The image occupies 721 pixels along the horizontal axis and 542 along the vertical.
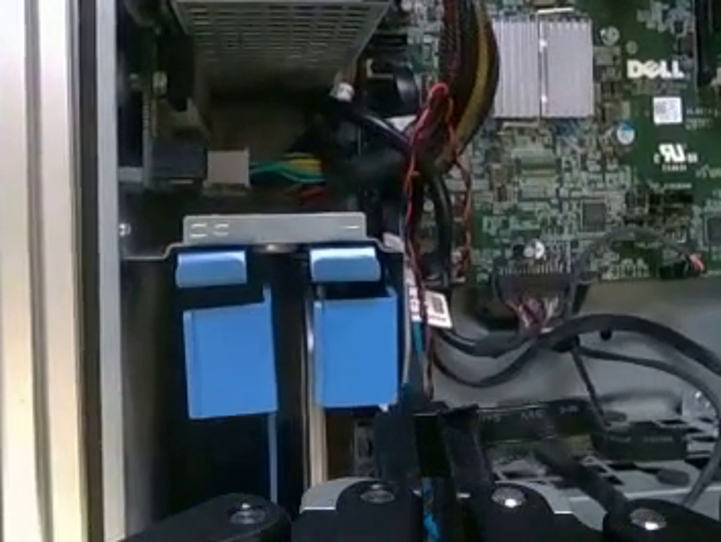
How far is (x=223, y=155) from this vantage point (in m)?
0.24

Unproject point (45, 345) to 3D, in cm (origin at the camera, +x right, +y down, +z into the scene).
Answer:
(-13.0, 3.0, 33.6)

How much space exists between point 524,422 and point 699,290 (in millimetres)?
103

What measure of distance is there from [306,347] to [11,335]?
180 millimetres

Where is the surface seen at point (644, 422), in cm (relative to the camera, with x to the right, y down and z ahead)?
(12.2, 6.5, 35.3)

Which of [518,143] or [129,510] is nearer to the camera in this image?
[129,510]

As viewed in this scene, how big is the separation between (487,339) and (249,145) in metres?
0.13

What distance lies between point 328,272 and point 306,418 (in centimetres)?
4.1

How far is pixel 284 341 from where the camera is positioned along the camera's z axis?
0.21 m

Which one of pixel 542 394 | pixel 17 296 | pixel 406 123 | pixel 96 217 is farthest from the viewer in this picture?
pixel 542 394

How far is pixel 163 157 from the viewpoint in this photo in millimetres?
204

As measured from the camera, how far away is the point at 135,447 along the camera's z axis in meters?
0.20

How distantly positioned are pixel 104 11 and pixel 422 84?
0.558 feet

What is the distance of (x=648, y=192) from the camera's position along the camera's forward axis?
35.1 cm

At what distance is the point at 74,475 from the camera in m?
0.34

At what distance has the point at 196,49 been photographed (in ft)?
0.76

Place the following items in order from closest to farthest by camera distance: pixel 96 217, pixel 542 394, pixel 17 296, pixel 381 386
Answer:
pixel 96 217, pixel 381 386, pixel 17 296, pixel 542 394

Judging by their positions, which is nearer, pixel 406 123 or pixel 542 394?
pixel 406 123

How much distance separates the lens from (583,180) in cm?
34.6

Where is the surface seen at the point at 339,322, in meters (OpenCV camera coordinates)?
(-0.005, 0.012, 0.197)

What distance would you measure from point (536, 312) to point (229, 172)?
0.517 ft

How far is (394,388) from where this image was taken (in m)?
0.20
